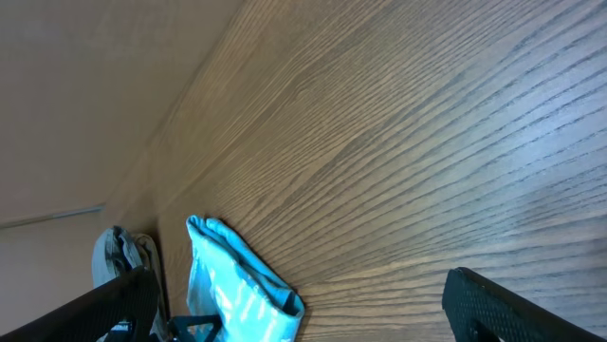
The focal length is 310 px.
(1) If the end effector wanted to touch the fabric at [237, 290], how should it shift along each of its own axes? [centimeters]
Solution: left 8.4 centimeters, then down 23.7 centimeters, then forward 22.6 centimeters
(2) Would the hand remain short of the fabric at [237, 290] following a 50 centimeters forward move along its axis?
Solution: nope
